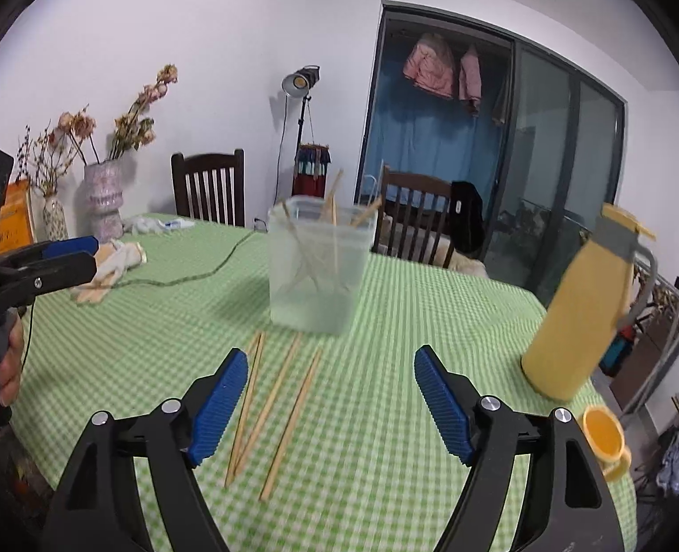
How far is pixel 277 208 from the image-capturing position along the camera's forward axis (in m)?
0.39

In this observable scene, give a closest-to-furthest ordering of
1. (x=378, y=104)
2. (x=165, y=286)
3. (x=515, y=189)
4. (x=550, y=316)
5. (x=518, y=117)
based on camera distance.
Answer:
(x=550, y=316) < (x=165, y=286) < (x=518, y=117) < (x=515, y=189) < (x=378, y=104)

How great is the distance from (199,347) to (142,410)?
13.3 cm

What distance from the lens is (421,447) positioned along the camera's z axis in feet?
0.84

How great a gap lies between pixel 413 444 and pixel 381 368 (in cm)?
12.8

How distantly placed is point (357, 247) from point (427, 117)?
10.146ft

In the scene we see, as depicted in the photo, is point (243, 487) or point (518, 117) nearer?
point (243, 487)

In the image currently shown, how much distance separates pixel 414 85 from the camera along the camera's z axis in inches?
81.53

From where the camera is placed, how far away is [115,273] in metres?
0.43

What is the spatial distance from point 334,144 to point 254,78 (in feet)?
2.53

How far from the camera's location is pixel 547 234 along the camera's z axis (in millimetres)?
1848

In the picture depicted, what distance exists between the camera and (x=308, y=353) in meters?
0.38

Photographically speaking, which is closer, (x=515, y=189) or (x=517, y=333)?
(x=517, y=333)

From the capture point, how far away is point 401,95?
259.0 cm

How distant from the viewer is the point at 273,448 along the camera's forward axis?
0.776ft

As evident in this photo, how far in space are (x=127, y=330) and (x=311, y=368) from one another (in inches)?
11.98

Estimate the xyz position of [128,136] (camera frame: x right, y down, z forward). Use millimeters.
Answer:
(-625, -420, 549)

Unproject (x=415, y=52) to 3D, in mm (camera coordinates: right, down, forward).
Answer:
(728, -2100, 1849)

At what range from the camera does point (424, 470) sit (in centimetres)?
22.8

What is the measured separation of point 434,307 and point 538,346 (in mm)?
232

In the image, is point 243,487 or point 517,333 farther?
point 517,333

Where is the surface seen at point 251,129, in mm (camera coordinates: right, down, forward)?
(-535, -905, 1445)

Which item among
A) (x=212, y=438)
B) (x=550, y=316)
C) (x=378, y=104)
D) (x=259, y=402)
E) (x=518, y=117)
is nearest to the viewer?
(x=212, y=438)
